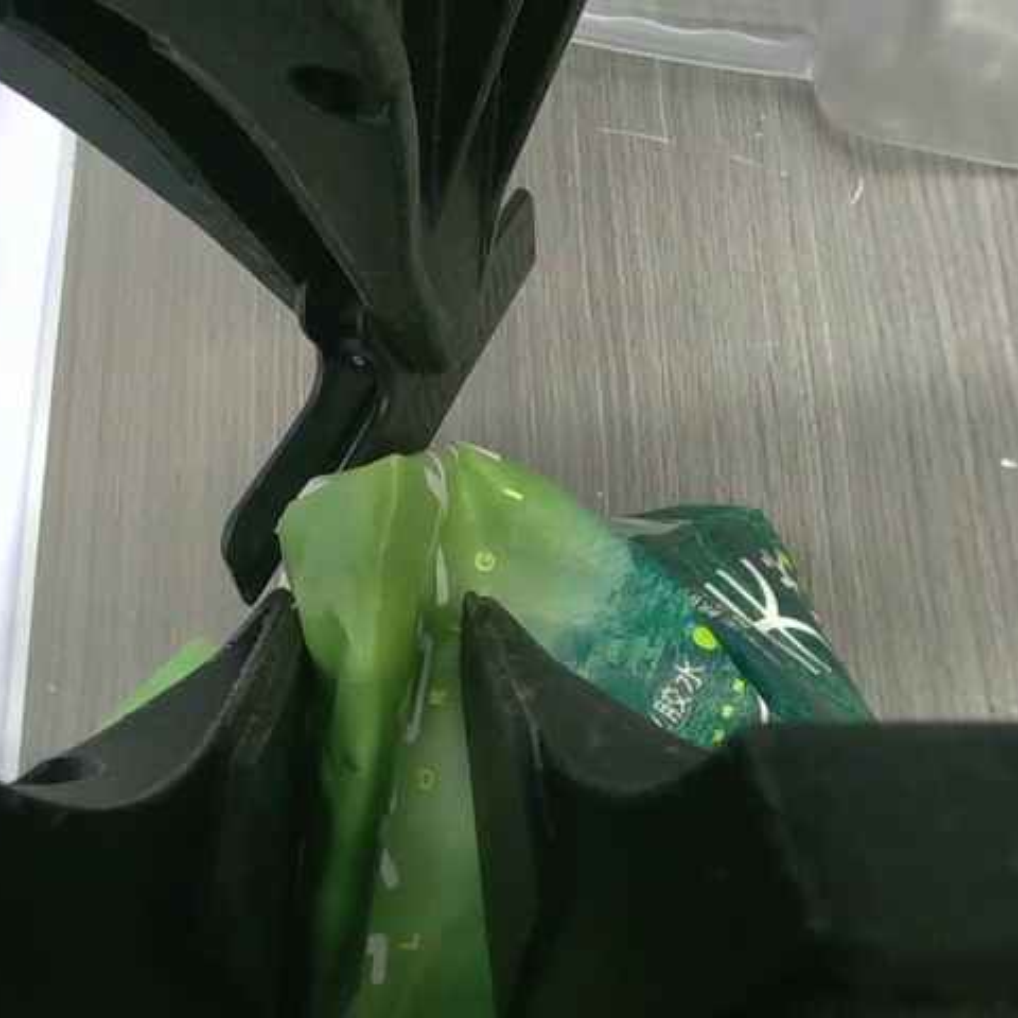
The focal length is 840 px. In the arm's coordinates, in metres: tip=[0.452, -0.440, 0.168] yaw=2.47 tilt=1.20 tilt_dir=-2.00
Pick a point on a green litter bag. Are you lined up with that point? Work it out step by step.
Green litter bag: pixel (677, 609)
Going straight down, the gripper lands at: (390, 615)
Offset right in the image ≈ 0.042 m
Offset up in the image ≈ 0.002 m
Image right, in the arm's axes = (cos(yaw), sin(yaw)) = (cos(2.47), sin(2.47)) = (-0.783, 0.622)
Image up, in the arm's axes = (-sin(yaw), cos(yaw)) = (-0.622, -0.783)
Move = offset right * image right + offset up * image up = 0.042 * (-0.783, 0.622) + 0.002 * (-0.622, -0.783) = (-0.034, 0.025) m
New position = tip + move = (0.452, -0.440) + (-0.034, 0.025) = (0.418, -0.415) m
Distance to move = sqrt((-0.034)^2 + 0.025^2) = 0.042 m
Lined up (within 0.02 m)? 0.042 >= 0.02, so no
